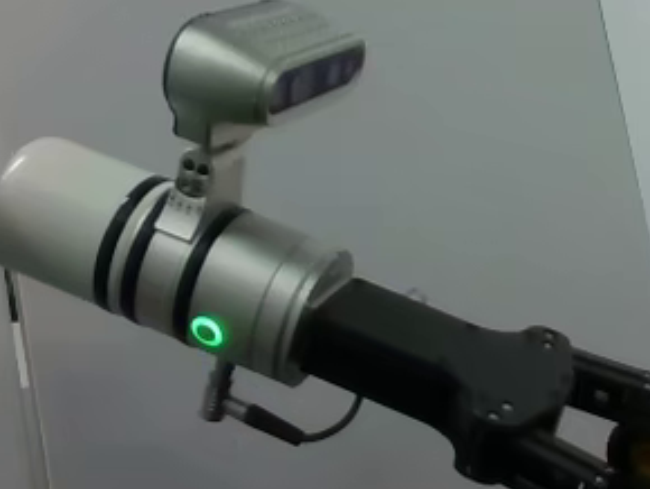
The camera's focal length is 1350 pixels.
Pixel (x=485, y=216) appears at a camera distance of 81.2 cm.
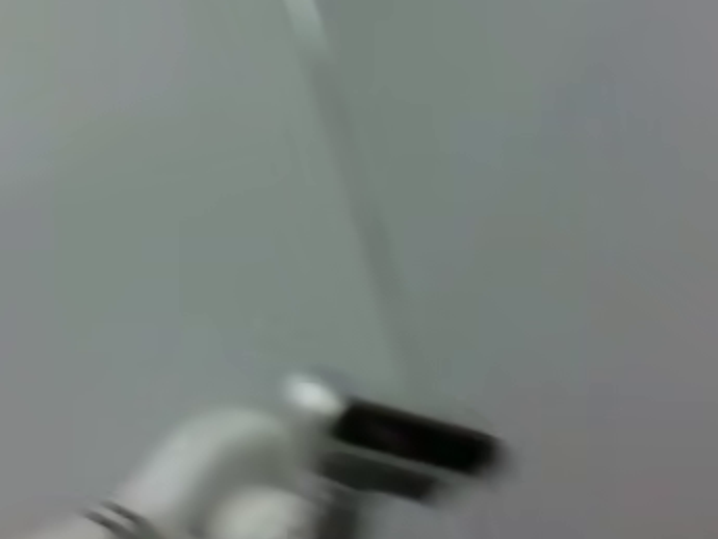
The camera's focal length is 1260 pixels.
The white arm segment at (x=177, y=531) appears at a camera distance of 55.7 cm.
